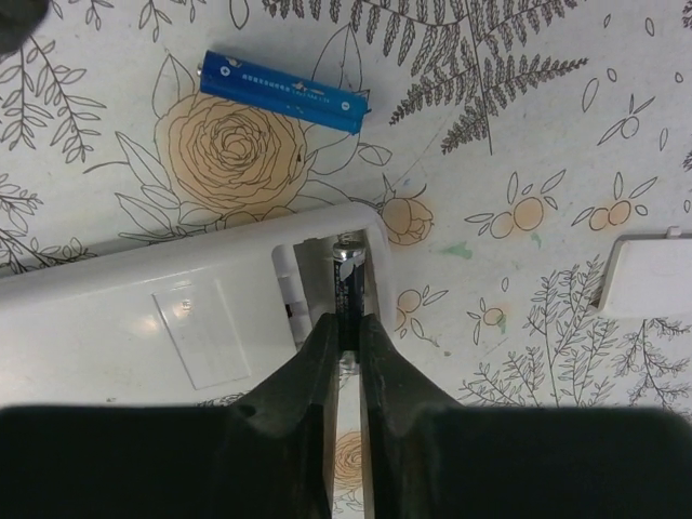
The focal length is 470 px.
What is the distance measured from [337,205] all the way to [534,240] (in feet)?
0.242

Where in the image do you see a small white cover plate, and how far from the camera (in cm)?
(662, 276), 17.7 cm

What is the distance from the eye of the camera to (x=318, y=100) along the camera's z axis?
120 mm

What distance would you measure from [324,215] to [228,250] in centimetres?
2.9

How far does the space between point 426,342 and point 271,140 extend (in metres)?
0.096

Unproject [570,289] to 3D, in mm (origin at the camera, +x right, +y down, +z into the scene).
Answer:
(87, 12, 180)

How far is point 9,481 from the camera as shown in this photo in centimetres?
3.1

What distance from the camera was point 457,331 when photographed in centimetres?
18.0

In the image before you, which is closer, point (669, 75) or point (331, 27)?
point (331, 27)

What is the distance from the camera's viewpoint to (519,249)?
16.6cm

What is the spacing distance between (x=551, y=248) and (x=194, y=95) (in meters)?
0.129

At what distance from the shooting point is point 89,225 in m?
0.134

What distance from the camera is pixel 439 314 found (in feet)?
0.572

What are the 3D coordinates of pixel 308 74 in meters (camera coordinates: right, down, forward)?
(-0.010, -0.050, 0.125)

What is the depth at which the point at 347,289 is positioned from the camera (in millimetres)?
136

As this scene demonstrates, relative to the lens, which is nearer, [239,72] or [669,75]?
[239,72]

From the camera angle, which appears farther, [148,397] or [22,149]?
[148,397]

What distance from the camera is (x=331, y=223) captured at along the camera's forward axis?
0.134 metres
